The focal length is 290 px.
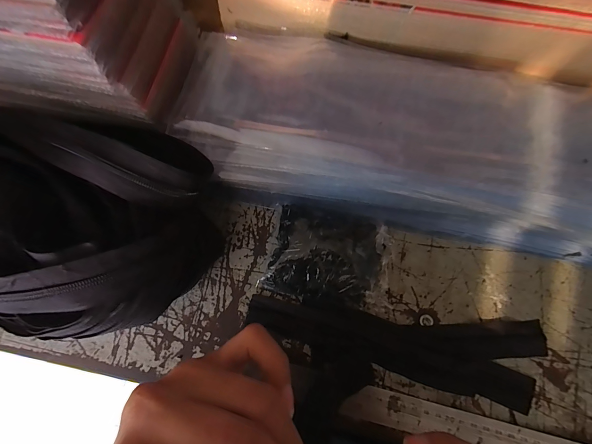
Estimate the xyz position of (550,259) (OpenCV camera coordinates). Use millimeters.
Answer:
(245, 36, 280)

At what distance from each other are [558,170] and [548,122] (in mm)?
50

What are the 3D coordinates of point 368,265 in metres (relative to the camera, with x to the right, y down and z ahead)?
(0.066, 0.039, 0.262)

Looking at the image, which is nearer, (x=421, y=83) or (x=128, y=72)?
(x=128, y=72)

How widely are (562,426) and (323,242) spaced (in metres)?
0.253

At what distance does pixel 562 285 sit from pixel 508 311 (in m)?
0.061

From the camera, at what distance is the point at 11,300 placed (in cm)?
16.8

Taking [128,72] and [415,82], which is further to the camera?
[415,82]

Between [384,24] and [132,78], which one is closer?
[132,78]

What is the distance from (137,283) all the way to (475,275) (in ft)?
0.946

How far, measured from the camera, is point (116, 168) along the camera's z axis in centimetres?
19.2

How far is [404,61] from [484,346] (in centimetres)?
27.7

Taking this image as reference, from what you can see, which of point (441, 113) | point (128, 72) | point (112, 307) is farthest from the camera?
point (441, 113)

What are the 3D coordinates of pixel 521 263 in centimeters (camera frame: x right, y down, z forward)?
(21.9, 4.0, 28.2)

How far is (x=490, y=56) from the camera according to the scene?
11.44 inches

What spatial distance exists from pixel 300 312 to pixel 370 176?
5.50 inches

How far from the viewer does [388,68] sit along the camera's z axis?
279 mm

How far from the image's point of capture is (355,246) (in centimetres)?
25.3

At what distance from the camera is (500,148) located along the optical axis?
0.823 ft

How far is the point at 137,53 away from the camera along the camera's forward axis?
0.805 feet

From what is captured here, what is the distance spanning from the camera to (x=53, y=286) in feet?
0.536

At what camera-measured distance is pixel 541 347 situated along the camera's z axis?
262 millimetres

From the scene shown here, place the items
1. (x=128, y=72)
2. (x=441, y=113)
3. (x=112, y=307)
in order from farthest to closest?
(x=441, y=113) > (x=128, y=72) > (x=112, y=307)
